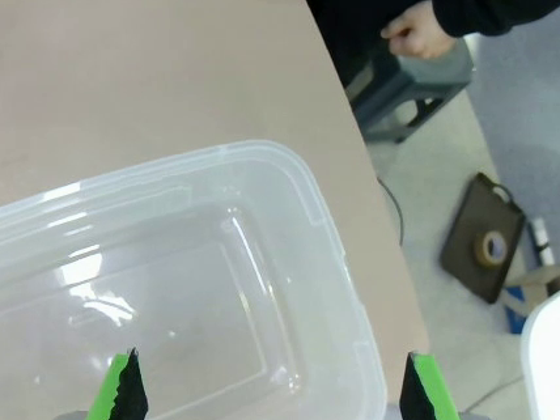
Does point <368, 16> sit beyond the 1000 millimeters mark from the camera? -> No
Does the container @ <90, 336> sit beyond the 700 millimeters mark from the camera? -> No
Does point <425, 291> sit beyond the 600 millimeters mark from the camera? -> Yes
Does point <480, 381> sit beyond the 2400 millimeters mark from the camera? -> No
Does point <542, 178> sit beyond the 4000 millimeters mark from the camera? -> No
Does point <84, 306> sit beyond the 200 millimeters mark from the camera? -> Yes
